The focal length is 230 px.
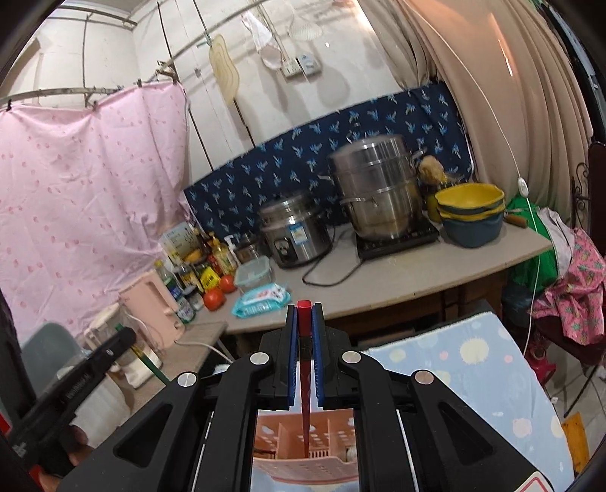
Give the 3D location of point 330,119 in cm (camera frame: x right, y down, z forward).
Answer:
(11.0, -58.6, 89.2)

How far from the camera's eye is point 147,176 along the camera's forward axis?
2.904 feet

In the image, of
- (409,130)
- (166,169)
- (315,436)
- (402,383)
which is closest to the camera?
(402,383)

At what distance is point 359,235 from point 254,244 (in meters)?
0.509

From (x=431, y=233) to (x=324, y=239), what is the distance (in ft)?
1.348

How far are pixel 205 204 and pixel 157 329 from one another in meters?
0.767

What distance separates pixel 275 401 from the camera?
0.065m

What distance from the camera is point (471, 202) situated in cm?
62.3

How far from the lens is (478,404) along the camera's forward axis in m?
0.233

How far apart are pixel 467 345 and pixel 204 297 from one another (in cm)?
85.2

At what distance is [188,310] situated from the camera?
2.710 feet

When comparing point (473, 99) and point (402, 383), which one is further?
point (473, 99)

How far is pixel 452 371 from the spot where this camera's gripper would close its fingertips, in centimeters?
36.6

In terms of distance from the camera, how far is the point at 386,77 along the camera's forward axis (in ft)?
2.806

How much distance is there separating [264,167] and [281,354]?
1.066 m

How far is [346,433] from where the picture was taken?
0.245 m

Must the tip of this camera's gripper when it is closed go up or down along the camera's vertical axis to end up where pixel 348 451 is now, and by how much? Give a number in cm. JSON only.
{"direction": "down", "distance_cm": 26.2}

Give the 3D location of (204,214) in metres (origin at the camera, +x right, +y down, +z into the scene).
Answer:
(-0.559, -0.223, 1.215)

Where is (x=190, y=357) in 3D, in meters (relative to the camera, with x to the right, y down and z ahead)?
(-0.324, 0.292, 0.563)

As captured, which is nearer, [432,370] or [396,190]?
[432,370]

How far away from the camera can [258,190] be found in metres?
1.104

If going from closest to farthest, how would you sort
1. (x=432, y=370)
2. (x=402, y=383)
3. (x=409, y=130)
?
1. (x=402, y=383)
2. (x=432, y=370)
3. (x=409, y=130)

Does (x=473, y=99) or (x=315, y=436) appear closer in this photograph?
(x=315, y=436)

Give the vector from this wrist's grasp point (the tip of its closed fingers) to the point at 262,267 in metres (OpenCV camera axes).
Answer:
(-0.158, 0.014, 0.745)

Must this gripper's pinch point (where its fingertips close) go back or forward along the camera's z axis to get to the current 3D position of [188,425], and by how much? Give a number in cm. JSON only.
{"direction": "back", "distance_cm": 8.1}

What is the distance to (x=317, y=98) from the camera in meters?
0.958

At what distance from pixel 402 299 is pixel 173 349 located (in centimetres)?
69.1
